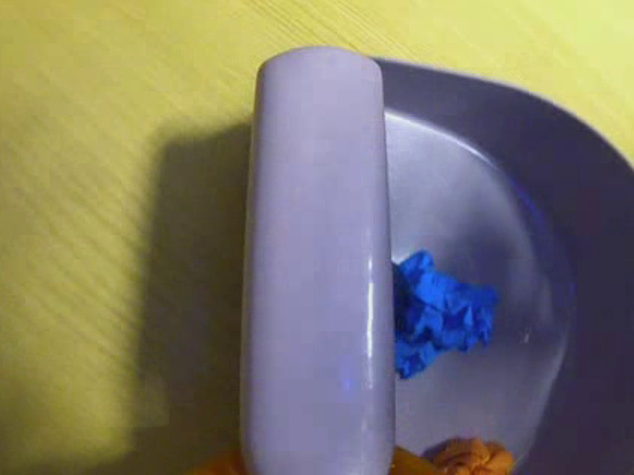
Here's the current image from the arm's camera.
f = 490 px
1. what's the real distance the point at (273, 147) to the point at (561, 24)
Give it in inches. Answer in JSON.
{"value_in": 11.0}
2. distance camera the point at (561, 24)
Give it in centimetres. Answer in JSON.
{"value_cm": 27.7}
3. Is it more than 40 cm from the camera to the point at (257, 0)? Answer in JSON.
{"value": false}
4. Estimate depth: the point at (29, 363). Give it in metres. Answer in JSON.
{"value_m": 0.156}
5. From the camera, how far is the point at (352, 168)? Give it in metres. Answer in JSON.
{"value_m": 0.123}
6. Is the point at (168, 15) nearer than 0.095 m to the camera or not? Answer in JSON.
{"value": false}
